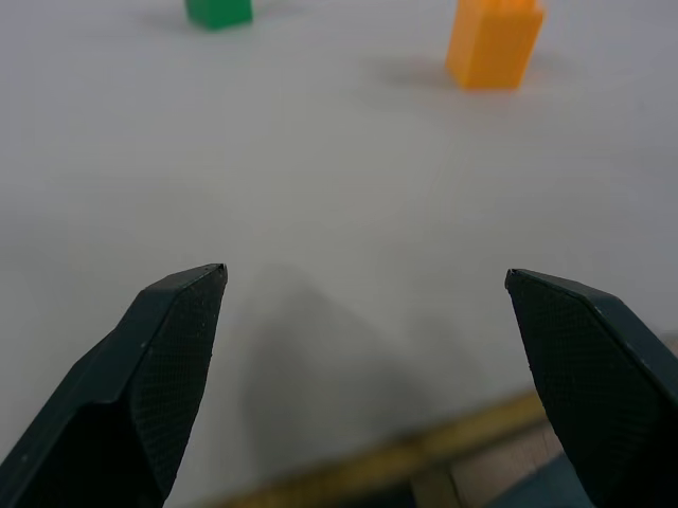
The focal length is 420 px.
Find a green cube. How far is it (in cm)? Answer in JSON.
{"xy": [215, 15], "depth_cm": 25.9}
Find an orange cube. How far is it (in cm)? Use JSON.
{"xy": [495, 32], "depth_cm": 20.0}
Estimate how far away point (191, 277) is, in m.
0.084
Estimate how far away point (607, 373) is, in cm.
6.5
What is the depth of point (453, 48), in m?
0.224
